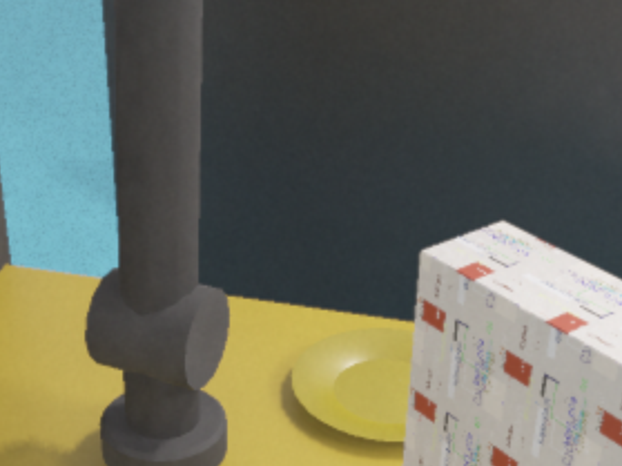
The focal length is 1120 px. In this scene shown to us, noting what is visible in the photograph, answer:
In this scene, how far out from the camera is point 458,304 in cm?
56.3

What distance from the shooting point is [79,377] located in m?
1.001

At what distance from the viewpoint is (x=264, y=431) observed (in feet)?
3.090

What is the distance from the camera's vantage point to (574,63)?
4.337 feet

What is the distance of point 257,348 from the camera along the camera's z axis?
105.3cm

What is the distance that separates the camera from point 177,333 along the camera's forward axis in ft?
2.659

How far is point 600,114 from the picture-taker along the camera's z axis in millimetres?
1342
